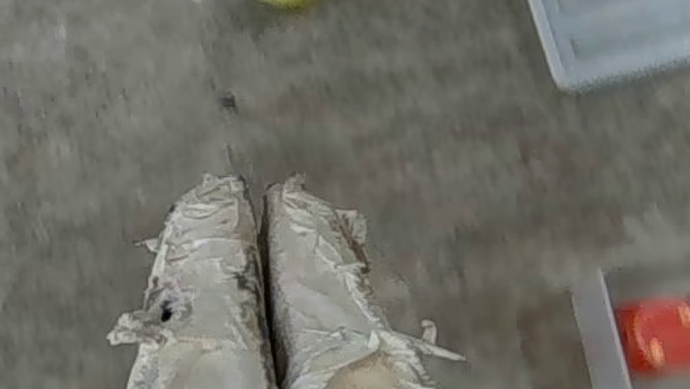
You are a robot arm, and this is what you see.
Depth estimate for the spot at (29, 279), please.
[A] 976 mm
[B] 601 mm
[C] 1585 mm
B
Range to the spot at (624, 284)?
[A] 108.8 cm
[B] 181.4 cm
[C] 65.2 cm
C
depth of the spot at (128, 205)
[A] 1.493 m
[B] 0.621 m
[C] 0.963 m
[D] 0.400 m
B
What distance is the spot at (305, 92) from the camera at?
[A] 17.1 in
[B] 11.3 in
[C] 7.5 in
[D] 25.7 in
D
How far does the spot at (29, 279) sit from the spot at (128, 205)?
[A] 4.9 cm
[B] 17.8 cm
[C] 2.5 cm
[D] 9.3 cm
D
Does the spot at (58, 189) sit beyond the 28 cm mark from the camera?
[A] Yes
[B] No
A
